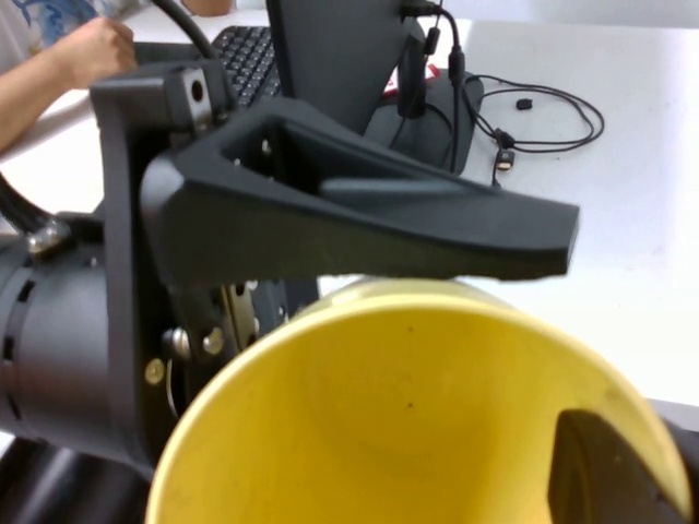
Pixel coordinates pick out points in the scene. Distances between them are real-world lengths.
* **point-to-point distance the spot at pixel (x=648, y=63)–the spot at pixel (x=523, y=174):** 293 mm
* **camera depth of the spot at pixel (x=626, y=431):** 102 mm
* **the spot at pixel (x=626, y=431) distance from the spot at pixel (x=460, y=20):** 1035 mm
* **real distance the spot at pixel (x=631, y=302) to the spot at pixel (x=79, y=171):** 674 mm
